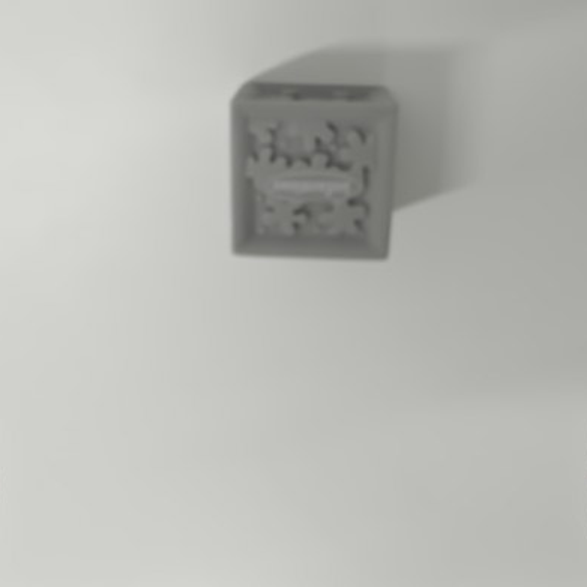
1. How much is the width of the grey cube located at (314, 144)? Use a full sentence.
A gripper closing on the grey cube located at (314, 144) needs an opening of about 5.3 cm.
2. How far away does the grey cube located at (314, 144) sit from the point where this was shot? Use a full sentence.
In this image, the depth of the grey cube located at (314, 144) is roughly 25.1 cm.
